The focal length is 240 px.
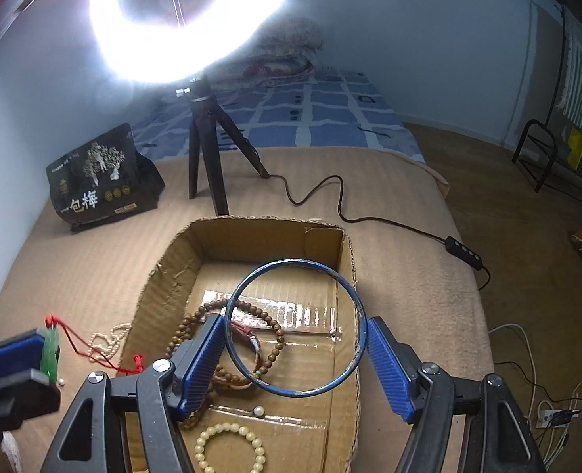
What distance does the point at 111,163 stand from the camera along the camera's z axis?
1.006 feet

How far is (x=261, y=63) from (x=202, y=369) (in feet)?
3.422

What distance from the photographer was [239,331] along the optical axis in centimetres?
19.8

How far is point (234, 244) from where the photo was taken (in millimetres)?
255

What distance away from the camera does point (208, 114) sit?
25.0 centimetres

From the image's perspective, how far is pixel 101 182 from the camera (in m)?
0.315

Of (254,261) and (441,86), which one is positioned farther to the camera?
(441,86)

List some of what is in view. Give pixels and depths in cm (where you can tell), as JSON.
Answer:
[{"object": "blue bangle", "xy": [296, 327]}, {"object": "cream bead bracelet", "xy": [230, 454]}, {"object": "ring light", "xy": [188, 29]}, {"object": "tan blanket", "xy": [402, 255], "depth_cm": 27.1}, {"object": "cardboard box", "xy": [165, 291], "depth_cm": 21.1}]

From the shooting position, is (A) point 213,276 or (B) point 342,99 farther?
(B) point 342,99

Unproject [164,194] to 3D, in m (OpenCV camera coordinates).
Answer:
(-0.226, -0.078, 0.392)

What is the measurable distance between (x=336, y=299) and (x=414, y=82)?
5.141 feet

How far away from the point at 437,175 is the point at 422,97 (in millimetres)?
1285

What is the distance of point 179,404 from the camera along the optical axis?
58mm

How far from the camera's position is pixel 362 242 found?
11.33 inches

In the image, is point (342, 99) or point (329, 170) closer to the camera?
point (329, 170)

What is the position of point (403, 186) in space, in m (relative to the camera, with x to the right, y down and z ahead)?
(0.183, -0.085, 0.363)

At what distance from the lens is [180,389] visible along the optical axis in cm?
6.3

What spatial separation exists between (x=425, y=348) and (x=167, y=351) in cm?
25.1
